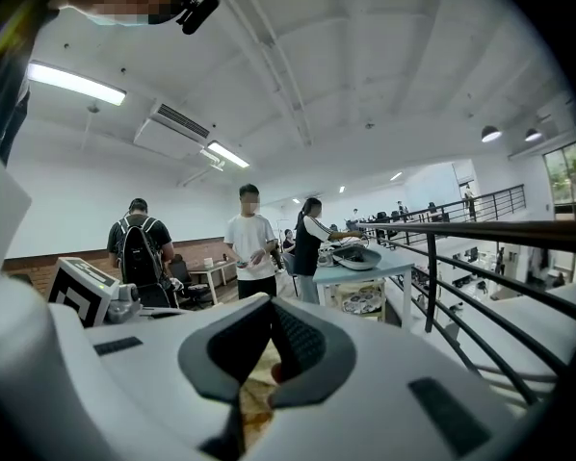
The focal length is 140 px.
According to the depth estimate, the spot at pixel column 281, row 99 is 1.9 m from the camera.
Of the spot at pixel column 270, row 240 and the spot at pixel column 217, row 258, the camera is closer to the spot at pixel column 270, row 240.
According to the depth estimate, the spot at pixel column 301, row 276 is 1.5 m from the camera.
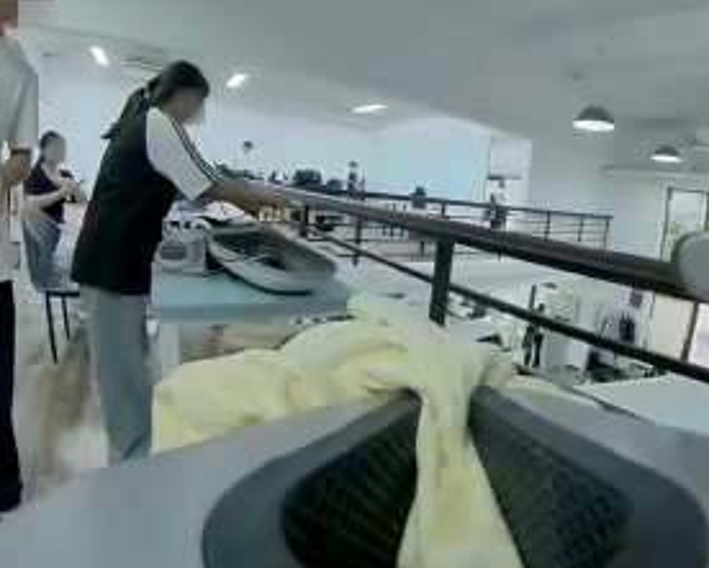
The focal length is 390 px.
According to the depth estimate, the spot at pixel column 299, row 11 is 3.2 m from the camera.
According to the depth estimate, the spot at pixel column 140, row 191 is 1.2 m from the camera.
